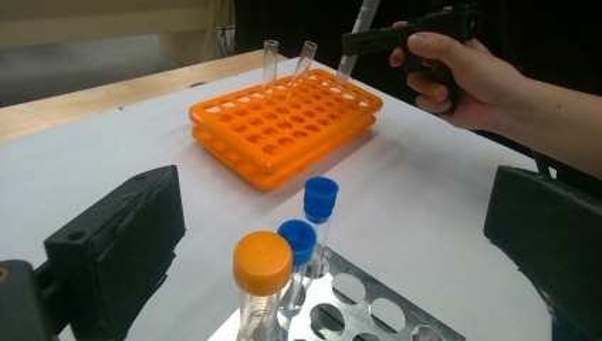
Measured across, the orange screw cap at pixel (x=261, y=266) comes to 2.0cm.
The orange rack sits 32.7cm from the camera.
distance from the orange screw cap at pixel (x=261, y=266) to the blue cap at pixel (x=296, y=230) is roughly 2.4cm
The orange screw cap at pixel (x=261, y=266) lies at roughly 10.2cm from the camera.
